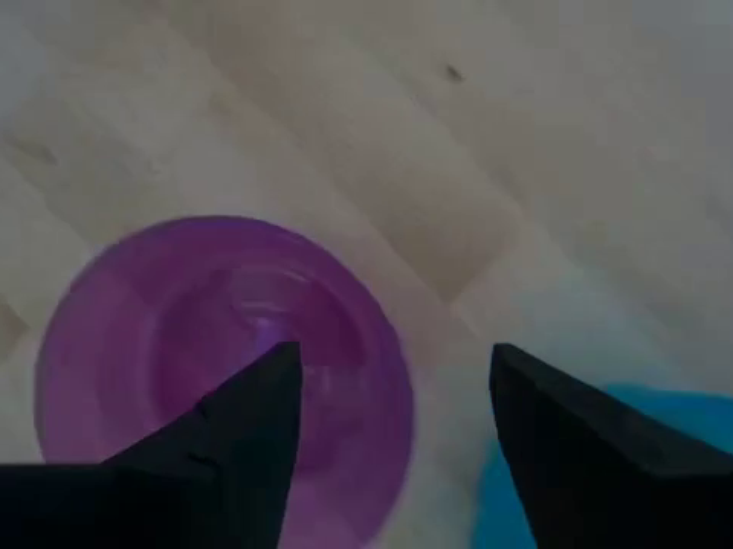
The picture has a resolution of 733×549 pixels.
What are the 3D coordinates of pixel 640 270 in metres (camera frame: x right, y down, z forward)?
(0.100, -0.001, 0.186)

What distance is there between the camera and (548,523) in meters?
0.08

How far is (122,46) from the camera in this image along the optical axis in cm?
19.2

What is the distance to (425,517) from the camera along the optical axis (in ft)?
0.65

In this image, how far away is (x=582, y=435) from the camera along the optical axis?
0.07 meters

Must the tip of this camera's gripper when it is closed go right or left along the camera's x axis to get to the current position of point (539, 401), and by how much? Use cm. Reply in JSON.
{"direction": "right", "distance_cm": 2.3}

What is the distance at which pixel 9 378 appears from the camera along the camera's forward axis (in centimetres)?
20.5

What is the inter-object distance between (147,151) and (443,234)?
12.2 cm

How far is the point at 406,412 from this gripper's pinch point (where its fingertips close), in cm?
9.1

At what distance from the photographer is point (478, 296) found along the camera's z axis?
0.19m

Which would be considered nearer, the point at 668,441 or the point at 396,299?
the point at 668,441

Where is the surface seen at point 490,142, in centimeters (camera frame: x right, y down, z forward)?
(4.6, -4.9, 18.6)

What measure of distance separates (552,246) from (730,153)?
0.227ft

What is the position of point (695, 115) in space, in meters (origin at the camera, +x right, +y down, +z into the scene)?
(0.117, -0.057, 0.181)

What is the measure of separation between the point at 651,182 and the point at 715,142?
0.03 meters

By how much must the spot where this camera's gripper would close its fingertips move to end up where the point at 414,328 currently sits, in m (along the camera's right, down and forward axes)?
(0.013, 0.002, 0.083)

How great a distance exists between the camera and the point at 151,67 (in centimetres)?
19.2

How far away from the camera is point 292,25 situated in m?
0.19

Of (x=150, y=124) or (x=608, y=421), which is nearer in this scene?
(x=608, y=421)

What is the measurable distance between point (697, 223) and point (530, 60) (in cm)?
8.4

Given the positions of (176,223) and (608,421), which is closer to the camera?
(608,421)

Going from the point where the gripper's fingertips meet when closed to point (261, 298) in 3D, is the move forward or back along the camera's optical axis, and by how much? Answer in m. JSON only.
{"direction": "forward", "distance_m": 0.080}

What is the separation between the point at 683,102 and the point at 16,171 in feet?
0.86

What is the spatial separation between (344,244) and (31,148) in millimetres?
137

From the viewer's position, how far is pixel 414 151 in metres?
0.19
